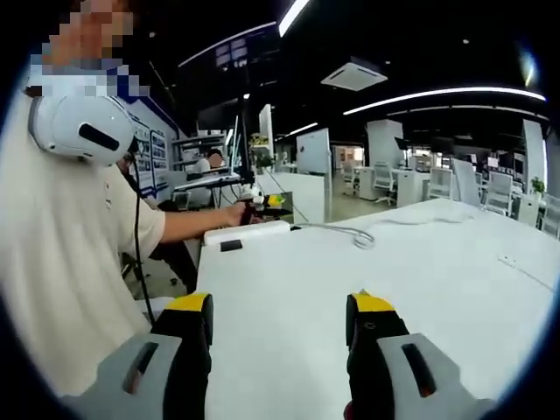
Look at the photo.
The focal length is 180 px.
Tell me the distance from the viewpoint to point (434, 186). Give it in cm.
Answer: 235.4
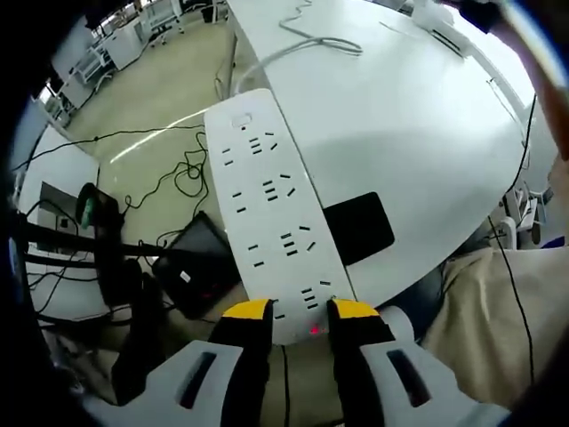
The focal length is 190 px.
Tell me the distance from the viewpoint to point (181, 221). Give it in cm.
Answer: 84.9
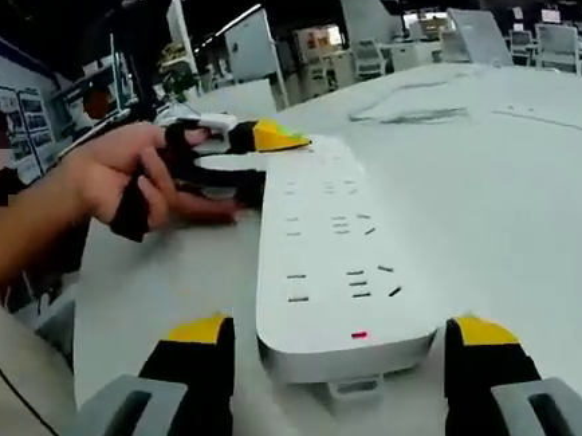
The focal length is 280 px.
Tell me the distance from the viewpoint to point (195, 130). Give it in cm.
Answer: 24.4
